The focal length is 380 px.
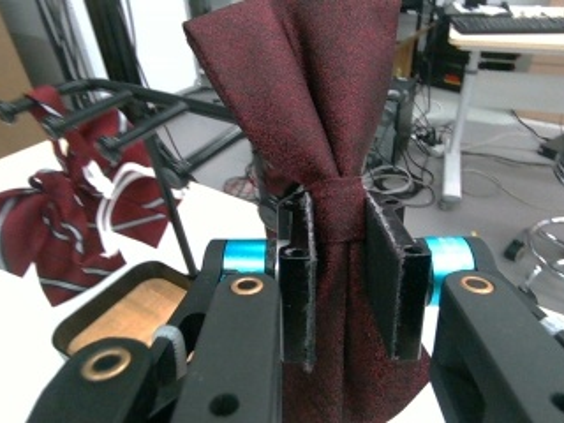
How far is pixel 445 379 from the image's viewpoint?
0.227 ft

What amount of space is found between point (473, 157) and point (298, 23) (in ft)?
6.32

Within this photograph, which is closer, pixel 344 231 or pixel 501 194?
pixel 344 231

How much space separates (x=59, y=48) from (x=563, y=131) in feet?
7.44

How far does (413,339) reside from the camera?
8.0 cm

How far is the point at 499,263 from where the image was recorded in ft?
4.00

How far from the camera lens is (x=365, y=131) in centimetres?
10.4

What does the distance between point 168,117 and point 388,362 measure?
6.13 inches

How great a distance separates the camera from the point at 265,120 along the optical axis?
0.10 meters

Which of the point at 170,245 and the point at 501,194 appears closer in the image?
the point at 170,245

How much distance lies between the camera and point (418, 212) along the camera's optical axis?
4.829 ft

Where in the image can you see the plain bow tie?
[312, 80]

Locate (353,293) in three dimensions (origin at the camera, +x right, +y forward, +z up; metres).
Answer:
(0.018, 0.097, -0.021)

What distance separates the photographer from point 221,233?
1.352 ft

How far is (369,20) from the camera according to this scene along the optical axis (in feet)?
0.31

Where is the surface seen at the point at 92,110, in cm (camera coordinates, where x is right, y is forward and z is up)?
(-10.1, 20.8, 5.4)

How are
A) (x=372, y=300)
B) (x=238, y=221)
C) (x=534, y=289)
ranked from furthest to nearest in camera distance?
(x=534, y=289)
(x=238, y=221)
(x=372, y=300)

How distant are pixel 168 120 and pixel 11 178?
463 mm
